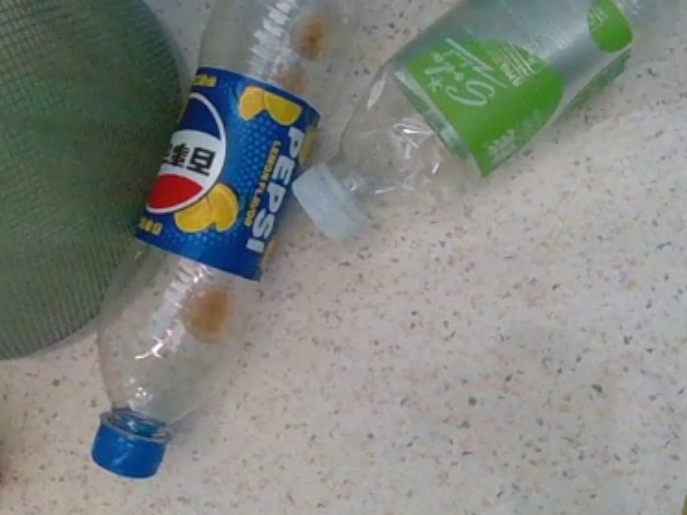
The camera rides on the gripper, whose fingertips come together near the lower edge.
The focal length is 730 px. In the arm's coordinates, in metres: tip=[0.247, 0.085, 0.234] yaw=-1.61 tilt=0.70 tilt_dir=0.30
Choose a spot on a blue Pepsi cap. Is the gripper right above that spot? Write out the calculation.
Blue Pepsi cap: pixel (128, 445)
Where the gripper would land: (469, 403)
Offset right in the picture ≈ -0.136 m
Offset up in the picture ≈ -0.015 m
Picture right, in the arm's axes = (cos(yaw), sin(yaw)) = (cos(-1.61), sin(-1.61)) = (-0.039, -0.999)
Picture up, in the arm's axes = (-sin(yaw), cos(yaw)) = (0.999, -0.039)
Move = offset right · picture right + offset up · picture up = -0.136 · (-0.039, -0.999) + (-0.015) · (0.999, -0.039) = (-0.010, 0.136) m
Goal = tip + move = (0.247, 0.085) + (-0.010, 0.136) = (0.237, 0.221) m
Length of the move = √((-0.010)² + 0.136²) = 0.136 m
Lined up (within 0.02 m)? 0.136 ≥ 0.02, so no
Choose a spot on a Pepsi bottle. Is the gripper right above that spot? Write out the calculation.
Pepsi bottle: pixel (220, 202)
Where the gripper would land: (469, 403)
Offset right in the picture ≈ -0.088 m
Offset up in the picture ≈ 0.081 m
Picture right, in the arm's axes = (cos(yaw), sin(yaw)) = (cos(-1.61), sin(-1.61)) = (-0.039, -0.999)
Picture up, in the arm's axes = (-sin(yaw), cos(yaw)) = (0.999, -0.039)
Move = offset right · picture right + offset up · picture up = -0.088 · (-0.039, -0.999) + 0.081 · (0.999, -0.039) = (0.084, 0.085) m
Goal = tip + move = (0.247, 0.085) + (0.084, 0.085) = (0.331, 0.170) m
Length of the move = √(0.084² + 0.085²) = 0.120 m
Lined up (within 0.02 m)? 0.120 ≥ 0.02, so no
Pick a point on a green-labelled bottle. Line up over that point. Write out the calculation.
Green-labelled bottle: pixel (516, 71)
Where the gripper would land: (469, 403)
Offset right in the picture ≈ 0.027 m
Offset up in the picture ≈ 0.121 m
Picture right, in the arm's axes = (cos(yaw), sin(yaw)) = (cos(-1.61), sin(-1.61)) = (-0.039, -0.999)
Picture up, in the arm's axes = (-sin(yaw), cos(yaw)) = (0.999, -0.039)
Move = offset right · picture right + offset up · picture up = 0.027 · (-0.039, -0.999) + 0.121 · (0.999, -0.039) = (0.120, -0.032) m
Goal = tip + move = (0.247, 0.085) + (0.120, -0.032) = (0.367, 0.053) m
Length of the move = √(0.120² + (-0.032)²) = 0.124 m
Already lined up (within 0.02 m)? 0.124 ≥ 0.02, so no
